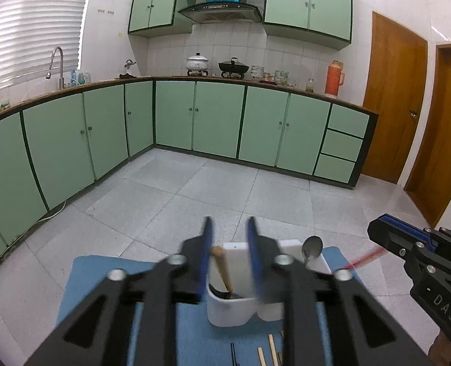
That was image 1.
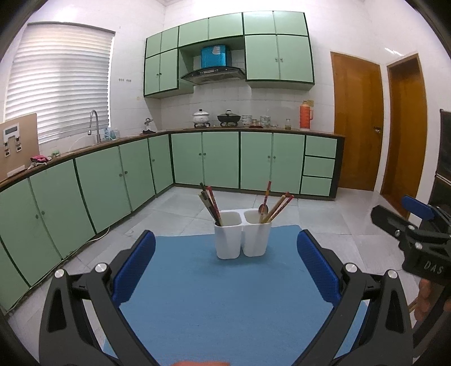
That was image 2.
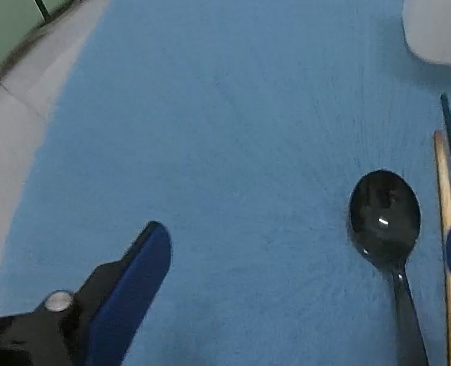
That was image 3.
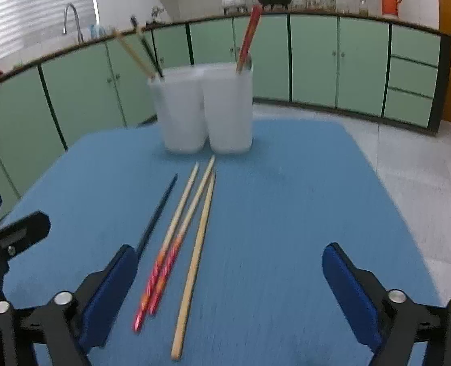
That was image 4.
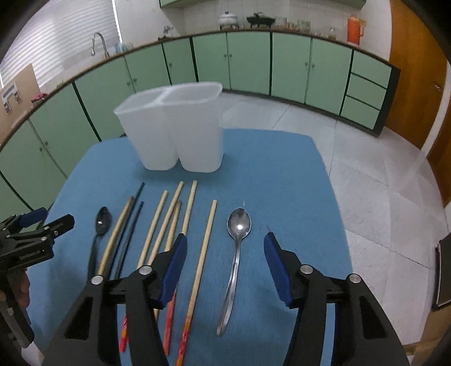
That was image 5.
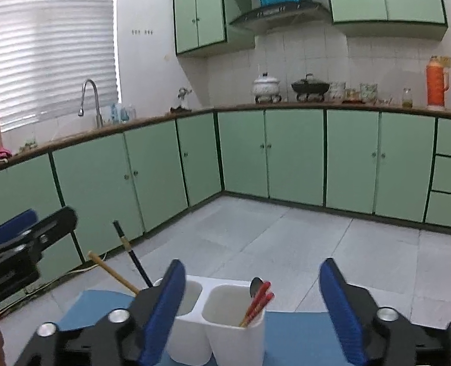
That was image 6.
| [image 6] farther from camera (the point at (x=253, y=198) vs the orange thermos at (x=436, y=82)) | point at (x=253, y=198) |
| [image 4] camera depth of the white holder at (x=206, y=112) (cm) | 35 |
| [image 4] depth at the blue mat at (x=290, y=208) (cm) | 26 |
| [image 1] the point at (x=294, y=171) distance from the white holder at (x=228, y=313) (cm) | 168 |
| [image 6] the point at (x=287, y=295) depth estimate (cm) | 110 |
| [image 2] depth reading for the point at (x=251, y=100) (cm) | 220 |
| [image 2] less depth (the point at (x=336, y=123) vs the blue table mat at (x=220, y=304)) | blue table mat at (x=220, y=304) |
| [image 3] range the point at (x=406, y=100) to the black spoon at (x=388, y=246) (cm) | 10 |
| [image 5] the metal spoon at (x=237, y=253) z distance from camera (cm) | 18 |
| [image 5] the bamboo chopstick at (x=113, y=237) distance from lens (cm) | 20 |
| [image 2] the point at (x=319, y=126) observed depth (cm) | 204 |
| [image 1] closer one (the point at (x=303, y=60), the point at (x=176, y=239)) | point at (x=176, y=239) |
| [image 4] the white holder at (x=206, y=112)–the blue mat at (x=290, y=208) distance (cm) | 18 |
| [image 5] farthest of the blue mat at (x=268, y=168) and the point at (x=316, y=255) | blue mat at (x=268, y=168) |
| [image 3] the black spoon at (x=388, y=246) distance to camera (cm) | 15 |
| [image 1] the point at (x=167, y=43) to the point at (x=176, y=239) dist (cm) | 231 |
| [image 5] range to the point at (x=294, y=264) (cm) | 8 |
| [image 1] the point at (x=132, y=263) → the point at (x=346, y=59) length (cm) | 237 |
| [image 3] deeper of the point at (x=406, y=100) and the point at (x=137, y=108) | point at (x=137, y=108) |
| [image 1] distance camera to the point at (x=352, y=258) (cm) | 94 |
